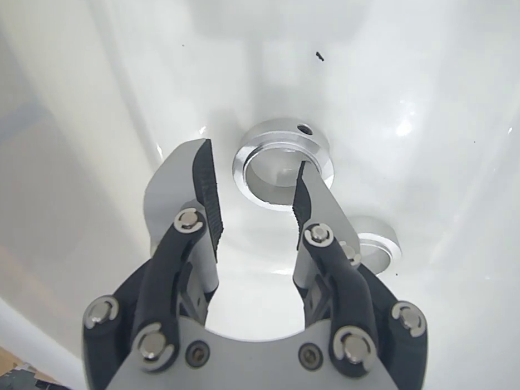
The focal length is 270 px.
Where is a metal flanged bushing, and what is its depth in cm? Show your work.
Position in the image: (273, 150)
Endpoints: (238, 187), (325, 137)
Size in pixels = sqrt((325 - 238)**2 + (187 - 137)**2) = 100 px
Real size ~ 4.9 cm
Distance from the camera = focal length * real size / size in pixels = 270 * 4.9 / 100 = 13.2 cm
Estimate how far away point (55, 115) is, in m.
0.14
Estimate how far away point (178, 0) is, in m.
0.10
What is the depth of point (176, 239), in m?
0.08
